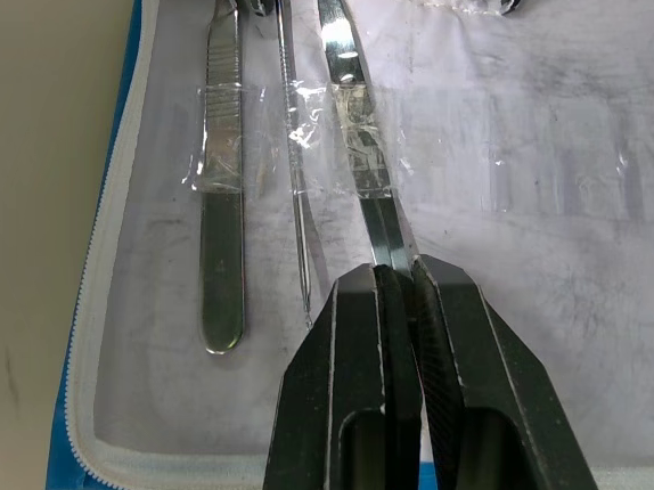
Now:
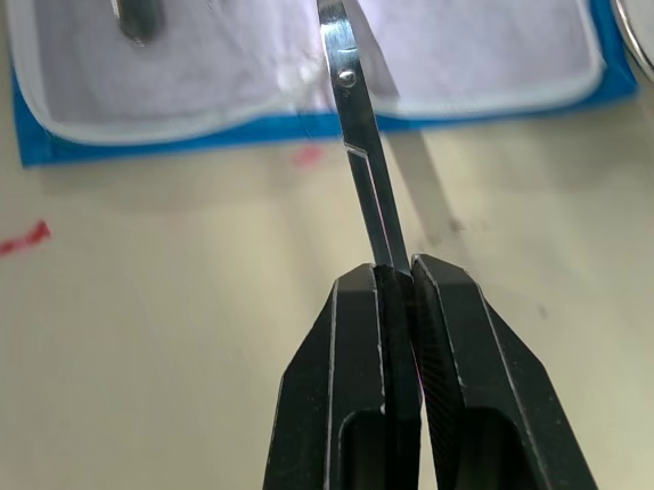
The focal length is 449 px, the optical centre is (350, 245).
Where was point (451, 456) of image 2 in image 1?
on the gripper
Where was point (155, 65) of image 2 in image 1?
[245, 345]
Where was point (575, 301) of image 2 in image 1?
out of view
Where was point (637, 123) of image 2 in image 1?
out of view
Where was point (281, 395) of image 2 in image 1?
on the gripper
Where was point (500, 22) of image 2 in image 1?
[627, 336]
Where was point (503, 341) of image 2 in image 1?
on the gripper
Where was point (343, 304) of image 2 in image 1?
on the gripper
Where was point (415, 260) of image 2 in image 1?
on the gripper
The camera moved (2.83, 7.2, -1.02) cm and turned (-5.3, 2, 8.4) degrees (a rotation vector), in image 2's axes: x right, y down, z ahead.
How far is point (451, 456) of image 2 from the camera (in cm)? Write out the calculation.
Same point in image 1: it moves with the camera, so can't triangulate
Estimated depth ~ 6.1 cm
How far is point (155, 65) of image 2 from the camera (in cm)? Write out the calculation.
Same point in image 1: (245, 345)
Lens distortion: small
With the camera's turn undone = (245, 345) rotated by (5.3, -2, -8.4) degrees = (243, 318)
Disparity in y = 318 - 65 = 253 px
Pixels from centre = 318 - 245 = 73 px
Depth = (focal length * move down - pixels from centre * move ahead) / disparity = (449 * 7.2 - 73 * (-1.02)) / 253 = (3232.8 - (-74.46)) / 253 = 3307.26 / 253 = 13.1 cm
